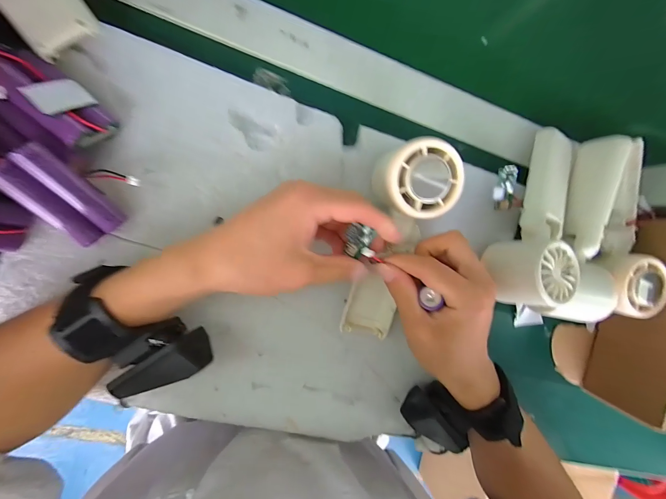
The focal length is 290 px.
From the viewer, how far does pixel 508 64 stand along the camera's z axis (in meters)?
0.65

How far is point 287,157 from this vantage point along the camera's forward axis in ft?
0.79

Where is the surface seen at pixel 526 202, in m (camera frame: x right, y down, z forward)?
(0.173, -0.042, 0.261)

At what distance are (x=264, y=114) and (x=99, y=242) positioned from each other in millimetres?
158

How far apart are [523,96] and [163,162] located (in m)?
0.71

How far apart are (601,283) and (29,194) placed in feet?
1.49

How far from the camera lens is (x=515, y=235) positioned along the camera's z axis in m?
0.27

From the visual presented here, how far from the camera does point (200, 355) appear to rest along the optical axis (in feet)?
0.67

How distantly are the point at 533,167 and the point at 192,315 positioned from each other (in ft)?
1.07

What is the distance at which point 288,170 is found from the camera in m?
0.24

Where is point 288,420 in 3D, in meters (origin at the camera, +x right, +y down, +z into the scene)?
(-0.040, 0.154, 0.263)

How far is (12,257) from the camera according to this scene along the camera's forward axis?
21.5 cm

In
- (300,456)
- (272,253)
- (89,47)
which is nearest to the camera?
(272,253)

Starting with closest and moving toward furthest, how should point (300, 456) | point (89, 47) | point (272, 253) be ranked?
point (272, 253)
point (89, 47)
point (300, 456)

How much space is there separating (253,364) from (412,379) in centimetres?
14.8

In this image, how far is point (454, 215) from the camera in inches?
11.37

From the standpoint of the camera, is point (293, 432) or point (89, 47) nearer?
point (89, 47)

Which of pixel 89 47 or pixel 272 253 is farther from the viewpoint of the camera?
pixel 89 47

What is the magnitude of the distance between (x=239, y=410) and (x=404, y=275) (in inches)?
7.34

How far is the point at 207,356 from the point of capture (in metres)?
0.21

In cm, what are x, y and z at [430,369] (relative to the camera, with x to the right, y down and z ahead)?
(7.6, 9.3, 22.7)

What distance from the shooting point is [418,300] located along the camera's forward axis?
21.5cm

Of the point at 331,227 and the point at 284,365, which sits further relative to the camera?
the point at 284,365
